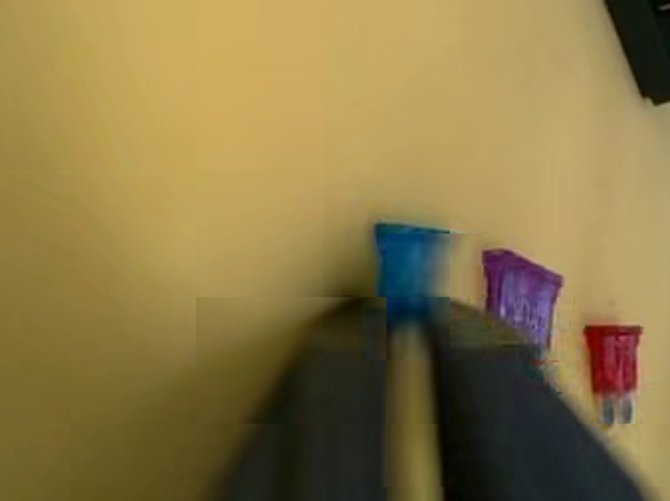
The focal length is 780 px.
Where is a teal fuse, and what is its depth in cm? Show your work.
Pixel: (407, 268)
Endpoints: (402, 319), (412, 226)
Apparent size = √((412 - 402)² + (319 - 226)²) = 94 px
Actual size ≈ 1.2 cm
Depth = focal length · actual size / apparent size = 780 · 1.2 / 94 = 10.0 cm
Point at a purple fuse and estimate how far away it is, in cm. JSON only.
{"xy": [522, 296], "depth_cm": 12.0}
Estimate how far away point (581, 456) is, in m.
0.07
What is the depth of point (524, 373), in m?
0.08
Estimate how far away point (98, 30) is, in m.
0.07
